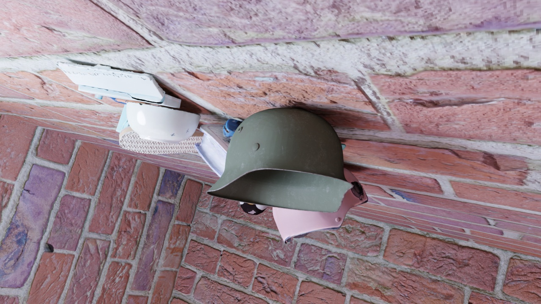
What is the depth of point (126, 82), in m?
0.713
